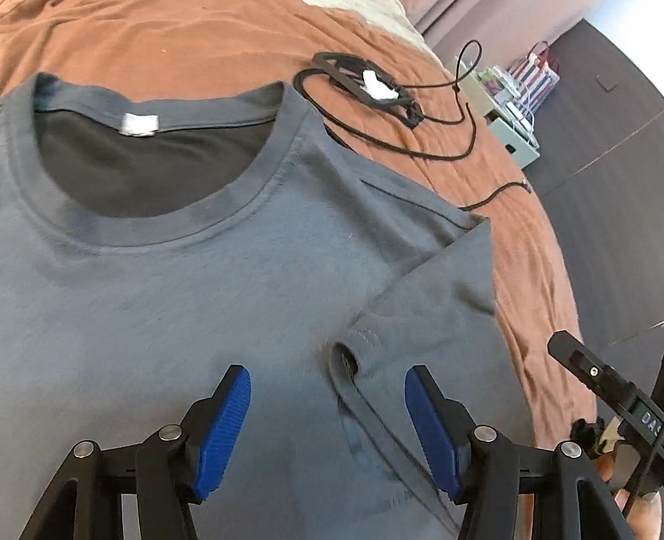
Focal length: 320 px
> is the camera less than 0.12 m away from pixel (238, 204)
No
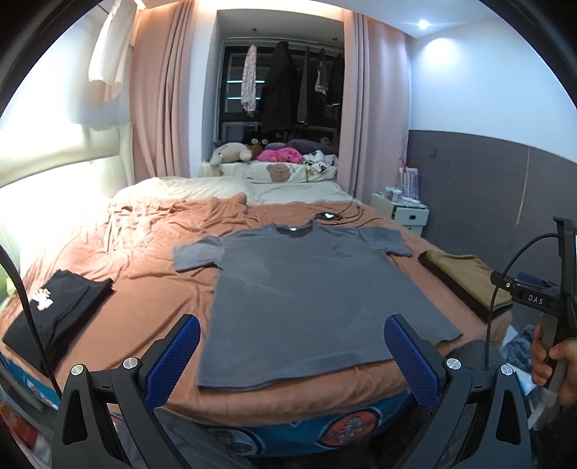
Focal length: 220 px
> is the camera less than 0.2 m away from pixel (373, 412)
No
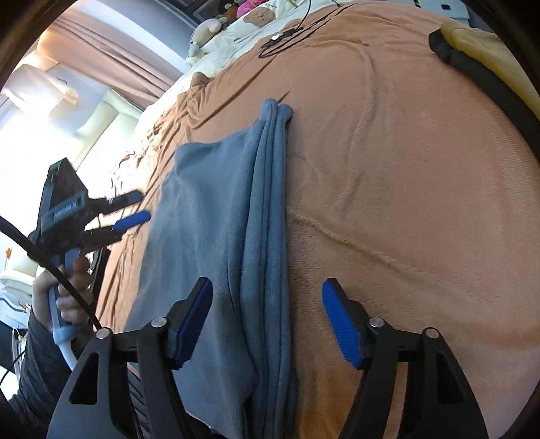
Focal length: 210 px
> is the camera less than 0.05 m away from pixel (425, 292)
No
